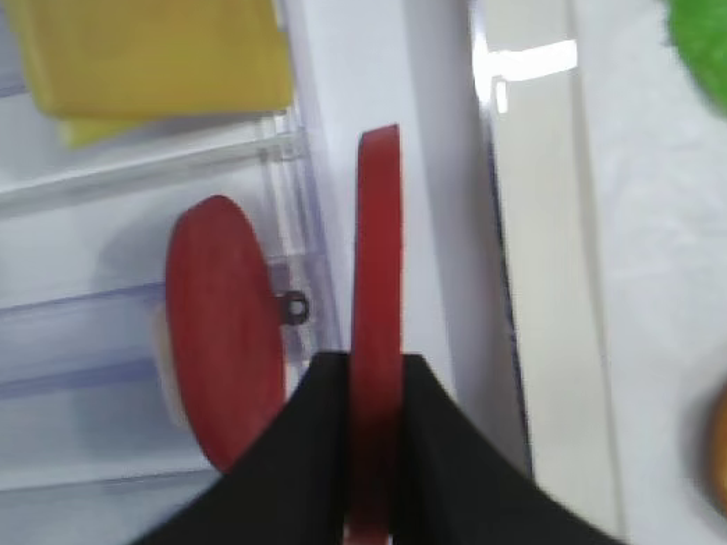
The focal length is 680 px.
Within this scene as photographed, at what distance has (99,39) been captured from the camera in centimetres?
15.9

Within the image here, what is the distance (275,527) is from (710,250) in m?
0.21

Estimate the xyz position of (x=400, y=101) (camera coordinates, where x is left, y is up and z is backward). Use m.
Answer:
(-0.013, 0.059, -0.233)

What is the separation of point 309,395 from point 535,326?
0.515 feet

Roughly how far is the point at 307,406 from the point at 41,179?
19.6 cm

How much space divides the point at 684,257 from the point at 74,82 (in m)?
0.19

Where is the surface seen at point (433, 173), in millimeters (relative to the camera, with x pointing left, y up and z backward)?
(-25, 35, -237)

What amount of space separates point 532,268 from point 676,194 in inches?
2.08

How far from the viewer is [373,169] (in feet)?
0.36

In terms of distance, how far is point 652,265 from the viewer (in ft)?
0.77

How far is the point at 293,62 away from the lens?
0.738 feet

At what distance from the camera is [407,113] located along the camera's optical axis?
23.4 cm

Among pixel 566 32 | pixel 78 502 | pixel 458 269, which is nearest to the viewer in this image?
pixel 566 32

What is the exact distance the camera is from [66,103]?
152mm

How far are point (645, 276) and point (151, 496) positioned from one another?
202mm

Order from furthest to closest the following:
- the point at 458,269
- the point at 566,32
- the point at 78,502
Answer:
the point at 78,502 → the point at 458,269 → the point at 566,32

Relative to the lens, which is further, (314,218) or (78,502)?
(78,502)

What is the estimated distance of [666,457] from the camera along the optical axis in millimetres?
247

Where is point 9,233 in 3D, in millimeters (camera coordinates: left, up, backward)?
(131, 15, -255)

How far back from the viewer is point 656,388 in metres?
0.24

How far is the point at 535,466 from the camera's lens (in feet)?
0.82

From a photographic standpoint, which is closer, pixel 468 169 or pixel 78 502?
pixel 468 169
